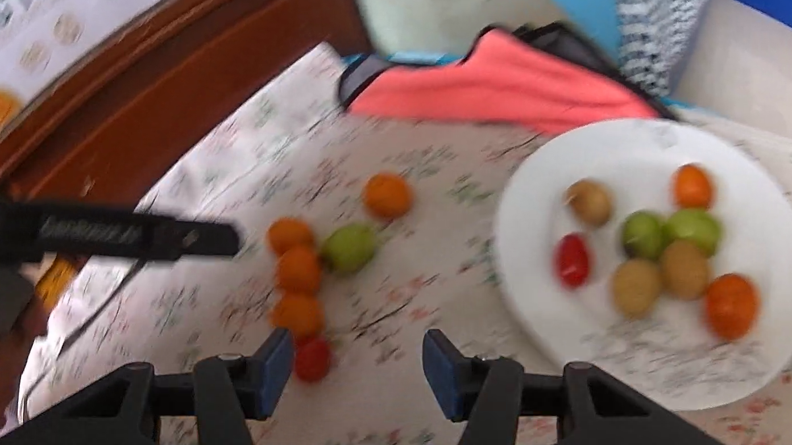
A robot must reject the incorrect claim about distance to the camera. Which does it reject: the round olive-brown fruit at (637, 278) is nearer or the green fruit at (349, 247) is nearer? Return JSON.
Answer: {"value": "the green fruit is nearer"}
Which way, right or left, should the small red tomato at (570, 257) be pushed, as seen from the camera, to bring it to the middle of the picture? Return JSON.
Answer: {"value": "left"}
In Hebrew reading order, which of the round olive-brown fruit at (637, 278) or the green fruit at (349, 247) would be read last? Return JSON.
Answer: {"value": "the green fruit"}
